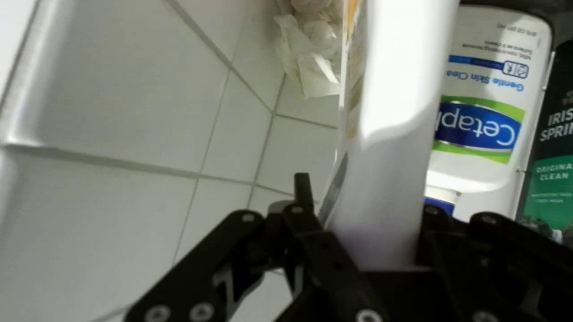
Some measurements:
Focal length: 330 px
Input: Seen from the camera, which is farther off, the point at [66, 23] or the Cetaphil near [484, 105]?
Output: the Cetaphil near [484, 105]
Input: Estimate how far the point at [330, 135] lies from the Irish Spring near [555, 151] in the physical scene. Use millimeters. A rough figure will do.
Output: 166 mm
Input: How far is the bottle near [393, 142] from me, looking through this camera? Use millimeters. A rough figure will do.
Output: 125 mm
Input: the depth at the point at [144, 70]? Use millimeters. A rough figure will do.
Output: 133 mm
